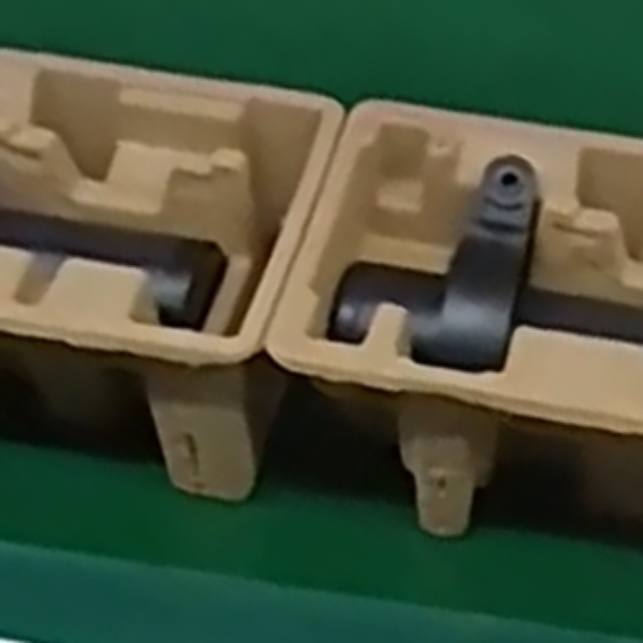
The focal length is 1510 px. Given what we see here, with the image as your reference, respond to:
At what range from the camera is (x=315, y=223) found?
57.9cm

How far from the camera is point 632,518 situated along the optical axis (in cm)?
60.8

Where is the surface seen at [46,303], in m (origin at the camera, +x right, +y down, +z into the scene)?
(-0.099, -0.007, 0.556)

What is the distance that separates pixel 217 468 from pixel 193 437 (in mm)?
21

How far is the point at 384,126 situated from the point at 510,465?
0.145 m

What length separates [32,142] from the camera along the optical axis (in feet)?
2.034

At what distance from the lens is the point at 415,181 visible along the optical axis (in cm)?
63.1

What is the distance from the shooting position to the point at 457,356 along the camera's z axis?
54.9 centimetres

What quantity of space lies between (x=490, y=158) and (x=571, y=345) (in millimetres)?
102

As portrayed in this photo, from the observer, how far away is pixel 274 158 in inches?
25.00

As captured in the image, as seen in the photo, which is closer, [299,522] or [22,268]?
[22,268]

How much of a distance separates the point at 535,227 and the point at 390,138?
0.073 metres

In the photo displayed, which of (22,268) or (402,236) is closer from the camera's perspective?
(22,268)

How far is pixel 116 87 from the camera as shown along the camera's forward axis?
2.091ft

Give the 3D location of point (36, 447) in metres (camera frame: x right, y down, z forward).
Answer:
(-0.118, 0.052, 0.646)

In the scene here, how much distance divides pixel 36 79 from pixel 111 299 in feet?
0.453

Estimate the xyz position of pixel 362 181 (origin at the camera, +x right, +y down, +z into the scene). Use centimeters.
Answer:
(1.7, -5.7, 61.5)

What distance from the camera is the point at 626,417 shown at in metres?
0.508

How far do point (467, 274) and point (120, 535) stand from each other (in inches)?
7.27

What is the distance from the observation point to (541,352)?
53.2cm
